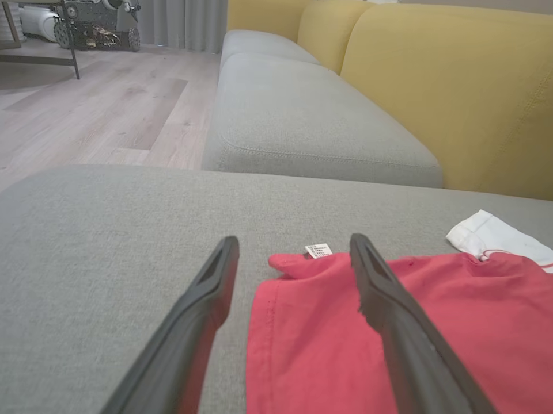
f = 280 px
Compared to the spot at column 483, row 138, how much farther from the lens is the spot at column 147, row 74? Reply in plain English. The spot at column 147, row 74 is farther by 154.3 centimetres.
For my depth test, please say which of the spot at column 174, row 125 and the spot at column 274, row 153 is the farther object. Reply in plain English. The farther one is the spot at column 174, row 125.
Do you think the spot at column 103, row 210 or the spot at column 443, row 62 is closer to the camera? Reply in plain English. Pretty sure it's the spot at column 103, row 210.
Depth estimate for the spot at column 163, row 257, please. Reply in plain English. 25.0 centimetres or so.
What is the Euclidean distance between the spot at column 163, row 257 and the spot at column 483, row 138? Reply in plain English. Roughly 70.4 centimetres.
